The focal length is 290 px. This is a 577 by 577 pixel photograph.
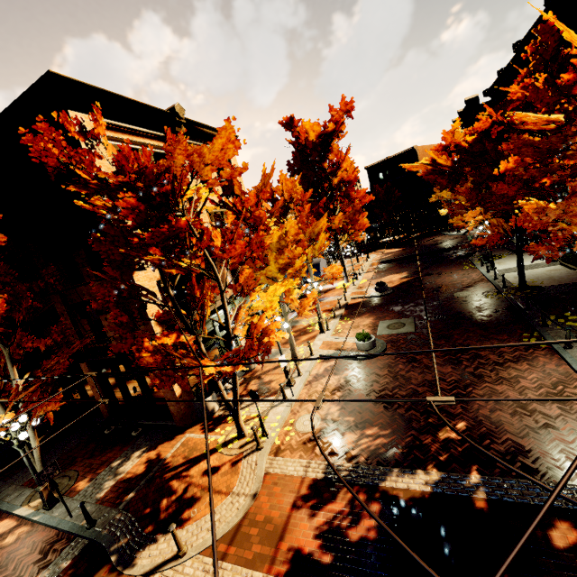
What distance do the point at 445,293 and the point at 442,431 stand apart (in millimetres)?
13328

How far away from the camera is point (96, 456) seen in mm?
12414

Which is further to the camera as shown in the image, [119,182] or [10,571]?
[10,571]

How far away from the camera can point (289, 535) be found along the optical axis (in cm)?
711

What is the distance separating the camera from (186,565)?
7.09m

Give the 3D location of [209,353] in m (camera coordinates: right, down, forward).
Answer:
(-5.68, 4.70, 20.77)

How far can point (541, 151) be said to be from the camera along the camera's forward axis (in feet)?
24.4

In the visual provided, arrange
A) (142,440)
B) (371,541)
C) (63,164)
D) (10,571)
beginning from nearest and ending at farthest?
(371,541)
(63,164)
(10,571)
(142,440)

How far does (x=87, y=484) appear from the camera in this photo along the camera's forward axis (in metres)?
10.8

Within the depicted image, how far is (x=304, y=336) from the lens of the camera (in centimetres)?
1911

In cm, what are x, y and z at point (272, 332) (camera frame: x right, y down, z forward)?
(-48, 132, 874)

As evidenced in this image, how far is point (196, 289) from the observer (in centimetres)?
997

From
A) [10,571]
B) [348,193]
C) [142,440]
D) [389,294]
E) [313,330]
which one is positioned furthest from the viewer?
[348,193]

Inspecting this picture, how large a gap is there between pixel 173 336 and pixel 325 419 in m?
6.33

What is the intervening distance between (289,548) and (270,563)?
526 millimetres

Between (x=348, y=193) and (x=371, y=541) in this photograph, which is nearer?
(x=371, y=541)

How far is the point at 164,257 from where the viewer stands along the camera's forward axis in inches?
346

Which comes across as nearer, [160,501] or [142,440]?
[160,501]

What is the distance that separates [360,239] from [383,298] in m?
16.8

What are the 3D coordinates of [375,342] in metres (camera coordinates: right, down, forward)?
(4.45, 2.74, 14.76)

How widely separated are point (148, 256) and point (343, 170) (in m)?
24.2

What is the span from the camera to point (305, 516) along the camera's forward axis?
7.47 m

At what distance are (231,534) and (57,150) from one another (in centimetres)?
1082
